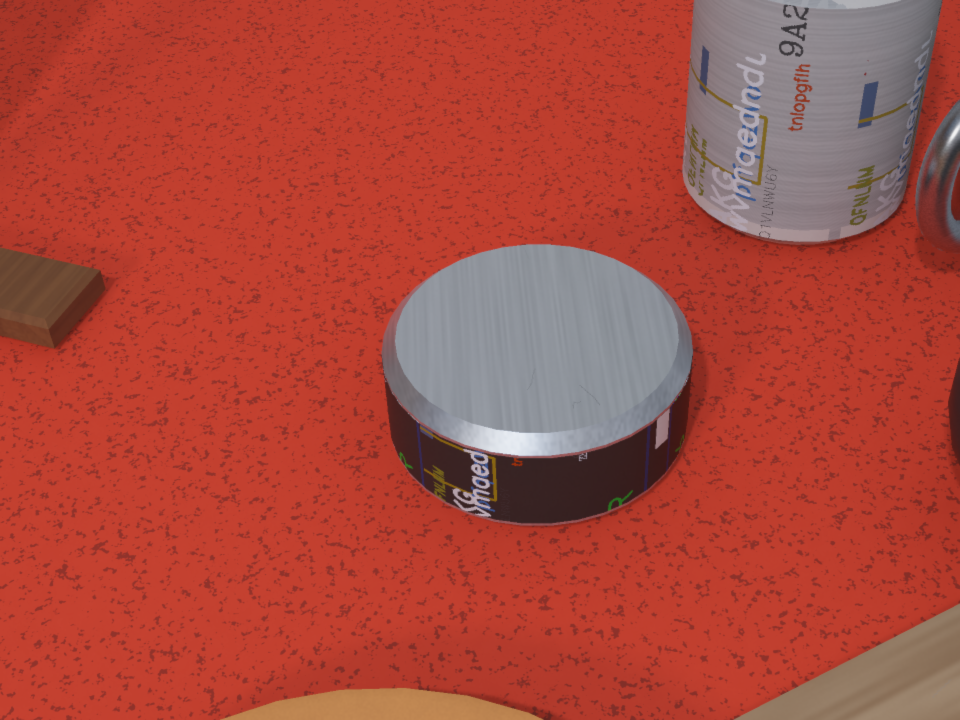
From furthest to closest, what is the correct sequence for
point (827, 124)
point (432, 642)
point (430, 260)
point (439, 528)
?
point (430, 260) > point (827, 124) > point (439, 528) > point (432, 642)

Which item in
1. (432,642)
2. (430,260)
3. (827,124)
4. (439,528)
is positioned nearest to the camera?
(432,642)

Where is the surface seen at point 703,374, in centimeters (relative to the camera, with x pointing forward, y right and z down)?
(43.2, 6.6, 0.4)

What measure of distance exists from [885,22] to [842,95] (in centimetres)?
2.5

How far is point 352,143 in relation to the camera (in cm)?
52.8

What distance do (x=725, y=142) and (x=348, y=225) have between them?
5.06 inches

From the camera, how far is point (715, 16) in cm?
43.5

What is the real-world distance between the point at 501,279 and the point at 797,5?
11.4 centimetres

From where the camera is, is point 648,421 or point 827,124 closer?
point 648,421

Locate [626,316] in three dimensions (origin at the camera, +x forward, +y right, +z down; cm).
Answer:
(40.0, 4.0, -1.2)

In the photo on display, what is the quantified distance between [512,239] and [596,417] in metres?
0.126

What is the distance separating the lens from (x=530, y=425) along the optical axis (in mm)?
370

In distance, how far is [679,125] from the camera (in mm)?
529

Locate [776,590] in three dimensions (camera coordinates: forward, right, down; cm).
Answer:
(37.3, 7.6, 5.9)

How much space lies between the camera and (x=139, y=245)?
1.603 ft

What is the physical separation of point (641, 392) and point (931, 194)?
0.108 m

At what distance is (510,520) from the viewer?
0.386 m

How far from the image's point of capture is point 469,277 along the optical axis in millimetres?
415

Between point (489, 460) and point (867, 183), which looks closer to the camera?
point (489, 460)

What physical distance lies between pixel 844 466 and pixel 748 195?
0.102m

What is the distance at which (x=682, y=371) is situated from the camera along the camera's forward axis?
0.386 m

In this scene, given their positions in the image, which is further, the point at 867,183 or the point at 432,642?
the point at 867,183

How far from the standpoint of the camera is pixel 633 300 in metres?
0.404
